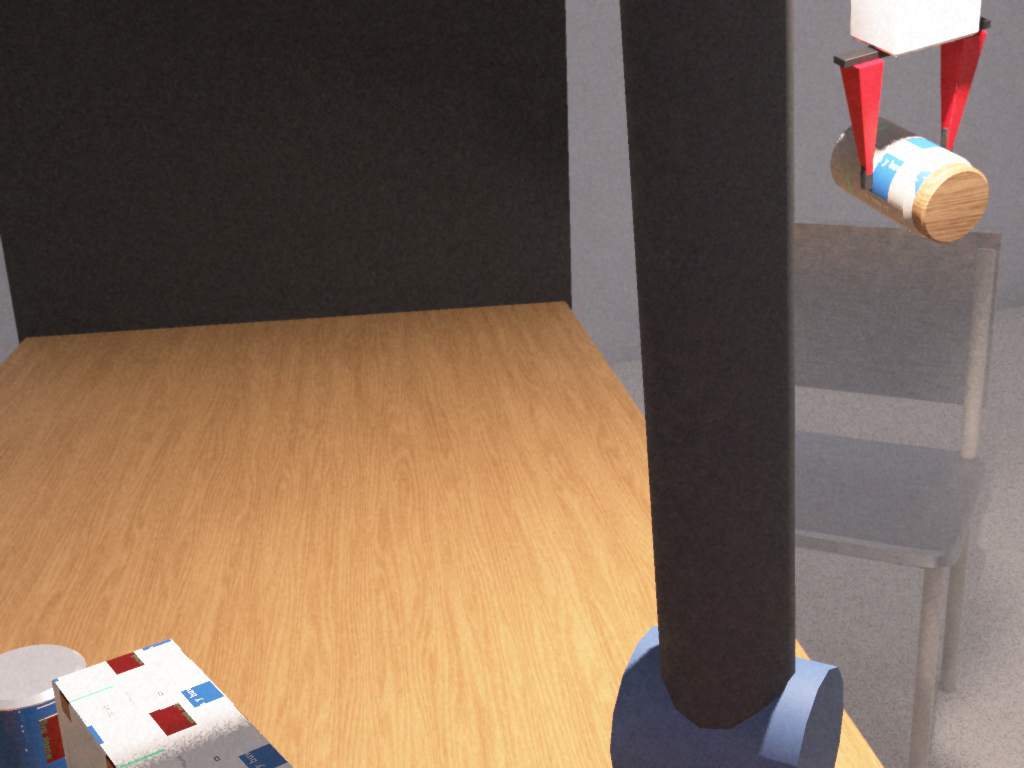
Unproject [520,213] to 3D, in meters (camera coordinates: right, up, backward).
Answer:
(0.014, 0.283, -1.993)

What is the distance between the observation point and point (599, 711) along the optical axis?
2.948 feet

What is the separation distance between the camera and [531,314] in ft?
6.485

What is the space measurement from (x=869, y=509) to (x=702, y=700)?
1285 mm

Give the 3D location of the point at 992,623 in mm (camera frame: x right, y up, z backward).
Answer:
(964, -481, -2409)

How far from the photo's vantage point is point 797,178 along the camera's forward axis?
13.613 feet

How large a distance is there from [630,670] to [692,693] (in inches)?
1.89

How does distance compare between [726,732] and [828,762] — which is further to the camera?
[828,762]

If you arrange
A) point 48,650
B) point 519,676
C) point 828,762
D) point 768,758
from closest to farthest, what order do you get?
point 768,758 < point 828,762 < point 48,650 < point 519,676

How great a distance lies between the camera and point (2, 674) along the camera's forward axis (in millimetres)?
771

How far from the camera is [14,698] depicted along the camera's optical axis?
2.442ft

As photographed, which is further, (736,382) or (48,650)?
(48,650)

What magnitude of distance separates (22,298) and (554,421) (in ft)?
3.173

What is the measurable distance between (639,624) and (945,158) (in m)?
0.446

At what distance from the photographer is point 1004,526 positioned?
282.2cm

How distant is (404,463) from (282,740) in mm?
531

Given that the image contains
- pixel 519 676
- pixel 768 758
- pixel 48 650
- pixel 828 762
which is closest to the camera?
pixel 768 758

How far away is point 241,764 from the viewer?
515 millimetres

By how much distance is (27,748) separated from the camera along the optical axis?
751 mm

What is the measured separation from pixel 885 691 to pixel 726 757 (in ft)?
5.507

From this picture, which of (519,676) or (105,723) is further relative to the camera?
(519,676)

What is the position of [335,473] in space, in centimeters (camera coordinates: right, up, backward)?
(-20.0, -10.1, -135.9)

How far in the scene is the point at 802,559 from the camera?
8.861 feet
